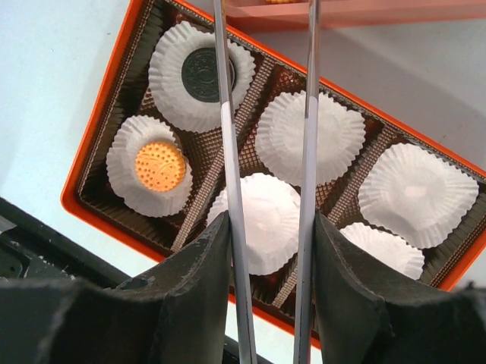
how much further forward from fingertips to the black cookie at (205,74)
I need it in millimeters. 166
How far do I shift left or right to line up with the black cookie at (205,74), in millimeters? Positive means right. -58
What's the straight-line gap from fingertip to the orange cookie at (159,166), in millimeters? 190
